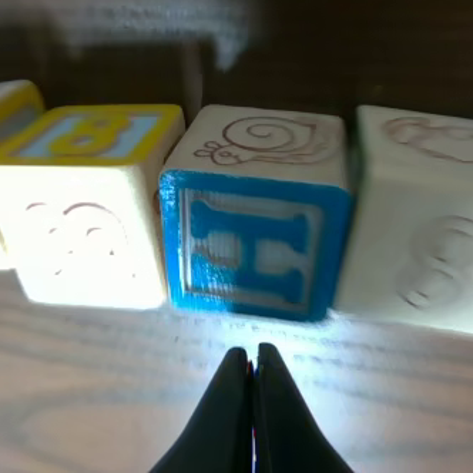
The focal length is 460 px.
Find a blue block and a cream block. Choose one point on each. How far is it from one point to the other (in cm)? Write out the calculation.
Blue block: pixel (255, 230), depth ≈ 7.5 cm
Cream block: pixel (468, 204), depth ≈ 6.7 cm
Offset across the image ≈ 3.1 cm
Depth offset = 7.5 - 6.7 = 0.8 cm
Total distance = √(offset across the image² + depth offset²) = √(3.1² + 0.8²) = 3.2 cm
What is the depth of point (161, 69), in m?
0.094
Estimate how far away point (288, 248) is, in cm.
7.6
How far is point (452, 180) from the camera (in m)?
0.067
